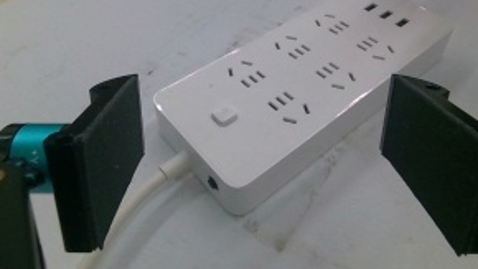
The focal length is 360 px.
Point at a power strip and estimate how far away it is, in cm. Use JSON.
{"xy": [266, 108], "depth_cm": 21.2}
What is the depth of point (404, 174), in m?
0.099
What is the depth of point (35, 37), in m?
0.323
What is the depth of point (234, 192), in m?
0.179
